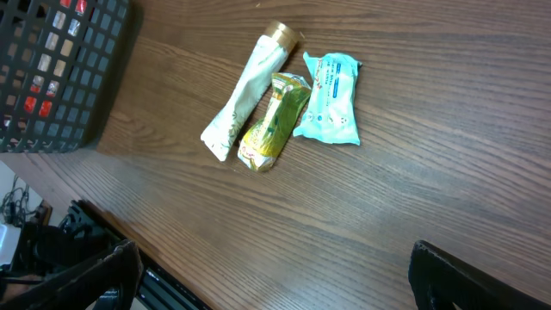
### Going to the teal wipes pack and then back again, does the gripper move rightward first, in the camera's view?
yes

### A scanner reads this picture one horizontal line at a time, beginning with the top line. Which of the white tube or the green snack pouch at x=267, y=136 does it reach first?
the white tube

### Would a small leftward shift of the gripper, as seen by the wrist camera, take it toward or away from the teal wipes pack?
away from

